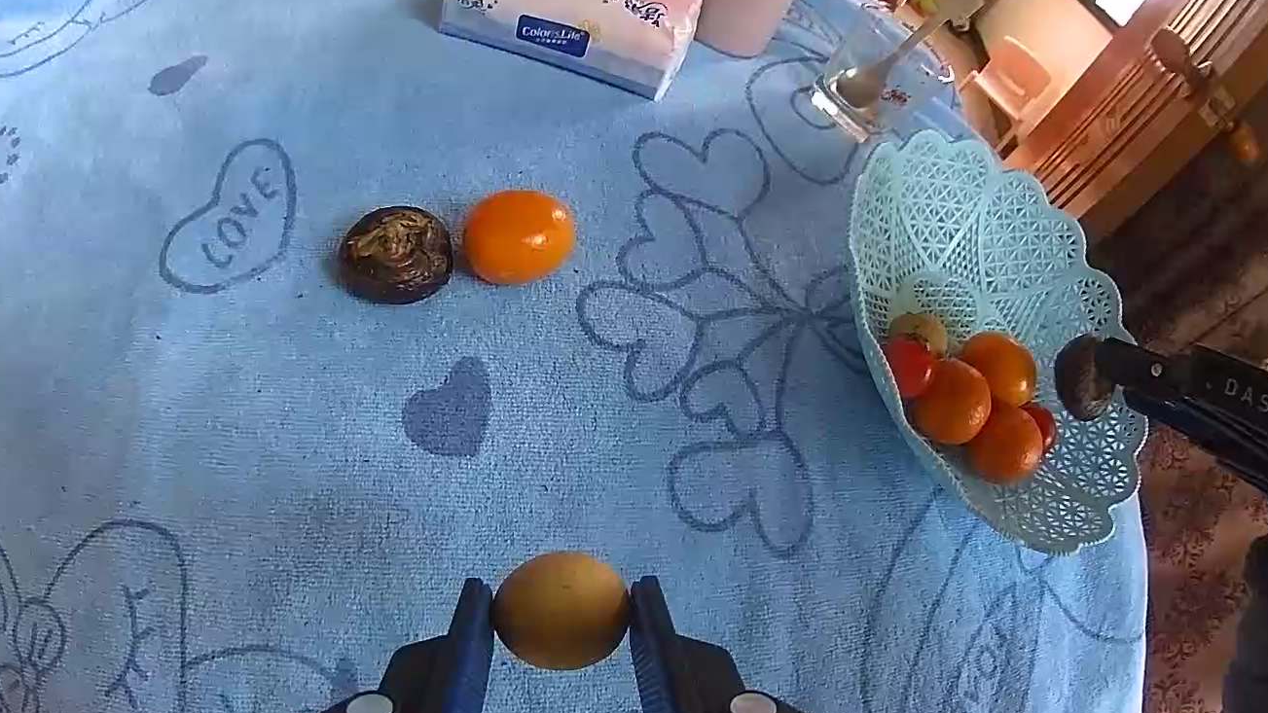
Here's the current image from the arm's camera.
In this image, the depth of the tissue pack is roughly 23.5 centimeters.
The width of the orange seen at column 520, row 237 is 4.0 centimeters.
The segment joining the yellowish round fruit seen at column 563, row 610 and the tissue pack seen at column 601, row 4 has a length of 27.5 centimeters.
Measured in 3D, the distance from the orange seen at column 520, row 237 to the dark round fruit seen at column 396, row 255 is 4.4 centimeters.
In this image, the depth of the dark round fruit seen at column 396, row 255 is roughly 19.6 centimeters.
